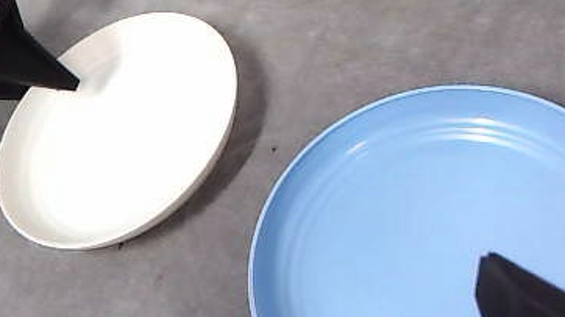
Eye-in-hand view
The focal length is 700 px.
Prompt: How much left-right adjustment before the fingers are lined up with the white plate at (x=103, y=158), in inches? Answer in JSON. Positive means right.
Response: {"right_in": -3.3}

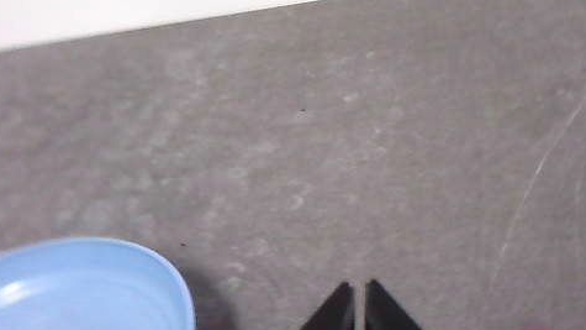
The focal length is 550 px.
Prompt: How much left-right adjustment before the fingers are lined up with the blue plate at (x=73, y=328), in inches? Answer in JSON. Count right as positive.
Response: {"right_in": -5.8}

